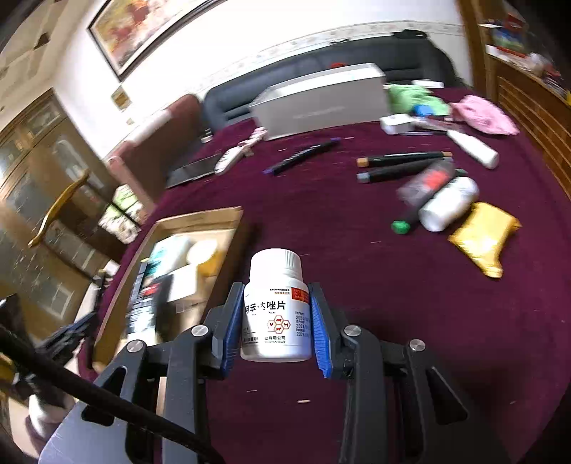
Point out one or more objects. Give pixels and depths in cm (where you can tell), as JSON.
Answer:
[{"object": "yellow packet", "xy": [481, 237]}, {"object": "box", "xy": [200, 217], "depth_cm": 33.0}, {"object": "long grey carton", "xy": [321, 104], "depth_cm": 36.9}, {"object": "white pill bottle", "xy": [276, 285], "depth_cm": 10.0}, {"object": "pink cloth", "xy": [481, 114]}]

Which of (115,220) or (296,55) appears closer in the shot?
(296,55)

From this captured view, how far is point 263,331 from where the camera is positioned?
3.45 inches

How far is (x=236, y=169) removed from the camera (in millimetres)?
452

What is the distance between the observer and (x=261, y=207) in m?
0.335

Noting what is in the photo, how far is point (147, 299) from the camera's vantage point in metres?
0.238

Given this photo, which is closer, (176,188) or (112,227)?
(176,188)

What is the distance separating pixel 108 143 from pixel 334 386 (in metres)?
3.344

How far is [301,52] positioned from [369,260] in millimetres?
1591

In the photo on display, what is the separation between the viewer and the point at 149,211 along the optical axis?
138.1 centimetres

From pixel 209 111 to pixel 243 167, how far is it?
1321 millimetres

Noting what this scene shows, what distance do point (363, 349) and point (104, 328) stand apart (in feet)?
1.254

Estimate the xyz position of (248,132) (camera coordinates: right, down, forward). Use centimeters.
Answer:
(-7.2, -28.6, 56.6)

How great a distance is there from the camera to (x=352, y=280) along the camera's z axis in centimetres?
20.6

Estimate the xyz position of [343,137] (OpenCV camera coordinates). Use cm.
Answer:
(13.1, -18.4, 37.3)

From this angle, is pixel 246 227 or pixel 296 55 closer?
pixel 246 227

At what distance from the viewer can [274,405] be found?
0.504 feet

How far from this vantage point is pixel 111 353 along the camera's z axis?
252 mm
